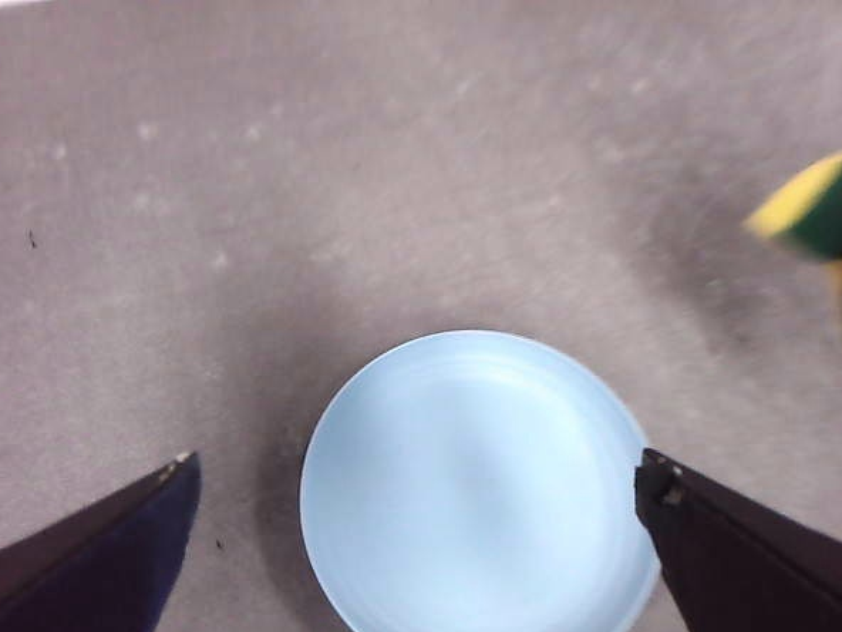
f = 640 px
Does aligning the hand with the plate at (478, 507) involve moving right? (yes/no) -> Yes.
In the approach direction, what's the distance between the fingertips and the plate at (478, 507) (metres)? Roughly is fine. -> The approach depth from the fingertips to the plate at (478, 507) is about 0.20 m.
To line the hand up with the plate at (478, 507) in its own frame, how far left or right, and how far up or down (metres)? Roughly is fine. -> In the gripper's own frame, pointing the fingers straight at the plate at (478, 507) calls for a shift of 0.03 m right and 0.15 m down.
